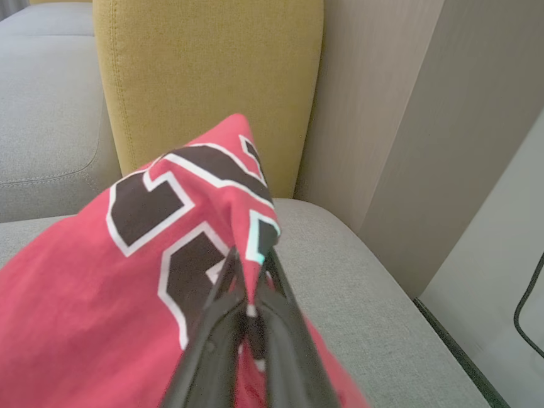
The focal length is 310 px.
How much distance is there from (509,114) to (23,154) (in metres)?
0.713

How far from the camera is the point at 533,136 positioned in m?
0.453

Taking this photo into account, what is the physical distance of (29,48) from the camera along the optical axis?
37.34 inches

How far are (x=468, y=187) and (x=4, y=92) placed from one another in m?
0.915

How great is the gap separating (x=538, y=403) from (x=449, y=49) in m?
0.525

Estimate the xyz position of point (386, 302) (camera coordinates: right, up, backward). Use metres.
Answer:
(0.113, -0.097, -0.309)

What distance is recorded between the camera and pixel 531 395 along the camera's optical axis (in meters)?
0.469

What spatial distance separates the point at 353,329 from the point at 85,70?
964mm

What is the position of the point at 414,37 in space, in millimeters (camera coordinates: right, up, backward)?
(147, 173, -343)

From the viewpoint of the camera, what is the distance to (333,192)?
50.7 centimetres

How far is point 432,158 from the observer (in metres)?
0.426

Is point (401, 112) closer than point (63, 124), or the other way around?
point (401, 112)

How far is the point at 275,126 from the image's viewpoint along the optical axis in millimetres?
488

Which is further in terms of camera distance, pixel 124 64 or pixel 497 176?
pixel 497 176

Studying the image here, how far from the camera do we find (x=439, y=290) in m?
0.613

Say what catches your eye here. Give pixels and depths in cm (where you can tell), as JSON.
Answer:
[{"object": "garment", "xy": [97, 303]}, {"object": "pale wall panel", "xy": [386, 103], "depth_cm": 38.9}]

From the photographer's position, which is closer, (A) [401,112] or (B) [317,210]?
(A) [401,112]

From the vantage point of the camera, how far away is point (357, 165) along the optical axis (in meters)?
0.452
